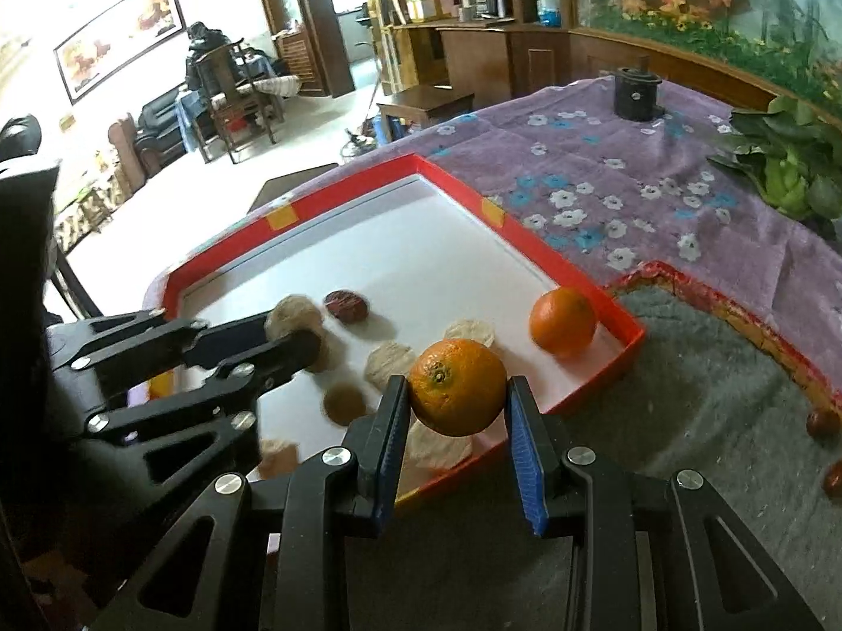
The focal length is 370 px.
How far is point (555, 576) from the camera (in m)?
0.114
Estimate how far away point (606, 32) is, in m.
1.006
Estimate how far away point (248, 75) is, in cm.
218.8
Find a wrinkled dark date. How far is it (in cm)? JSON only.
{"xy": [344, 305], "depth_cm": 20.8}
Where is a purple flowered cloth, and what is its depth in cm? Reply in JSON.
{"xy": [616, 193], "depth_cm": 28.7}
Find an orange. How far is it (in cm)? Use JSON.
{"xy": [458, 380], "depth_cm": 10.9}
